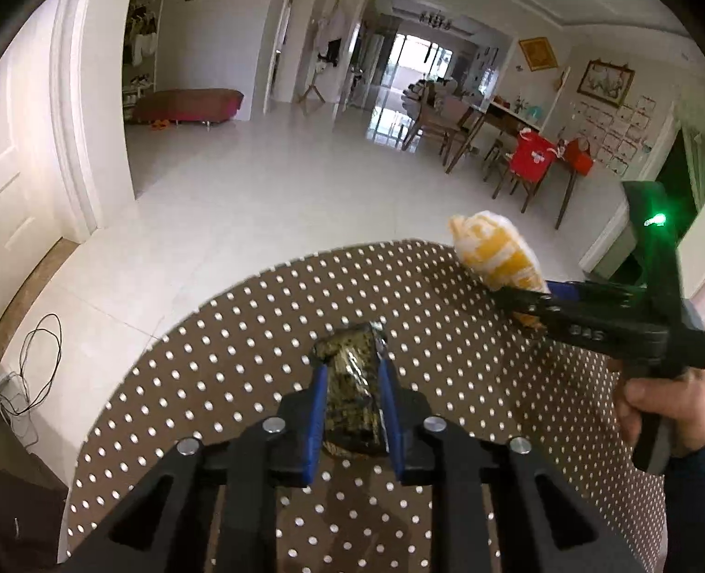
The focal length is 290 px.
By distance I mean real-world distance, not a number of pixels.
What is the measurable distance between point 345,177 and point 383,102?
2.880 m

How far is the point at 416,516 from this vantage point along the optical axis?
0.115 m

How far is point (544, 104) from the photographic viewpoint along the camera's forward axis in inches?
110.65

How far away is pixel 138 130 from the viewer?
1.971 m

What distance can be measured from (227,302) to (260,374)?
5.1cm

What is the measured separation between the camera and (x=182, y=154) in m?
1.709

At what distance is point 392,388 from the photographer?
0.100m

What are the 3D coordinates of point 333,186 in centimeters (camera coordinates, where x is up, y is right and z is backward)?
(63.9, -12.2, -175.2)

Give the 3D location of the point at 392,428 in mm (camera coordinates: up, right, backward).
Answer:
(-46, 13, -85)

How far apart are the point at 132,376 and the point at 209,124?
2935 millimetres

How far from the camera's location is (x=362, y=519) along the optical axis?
11.0cm

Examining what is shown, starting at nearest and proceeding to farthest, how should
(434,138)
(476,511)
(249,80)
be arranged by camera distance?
1. (476,511)
2. (249,80)
3. (434,138)

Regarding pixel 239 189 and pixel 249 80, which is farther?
pixel 249 80

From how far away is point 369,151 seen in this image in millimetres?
2367

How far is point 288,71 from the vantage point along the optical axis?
2.852m

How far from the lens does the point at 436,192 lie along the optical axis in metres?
2.114

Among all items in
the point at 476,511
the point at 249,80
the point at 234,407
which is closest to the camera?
the point at 476,511

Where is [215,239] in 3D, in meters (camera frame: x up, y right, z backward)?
(0.224, -0.636, -1.213)

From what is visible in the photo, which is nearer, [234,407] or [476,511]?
[476,511]

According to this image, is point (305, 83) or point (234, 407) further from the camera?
point (305, 83)

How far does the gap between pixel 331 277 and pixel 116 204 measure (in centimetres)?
165.6

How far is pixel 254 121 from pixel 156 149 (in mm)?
1054

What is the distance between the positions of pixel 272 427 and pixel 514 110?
4.664 m
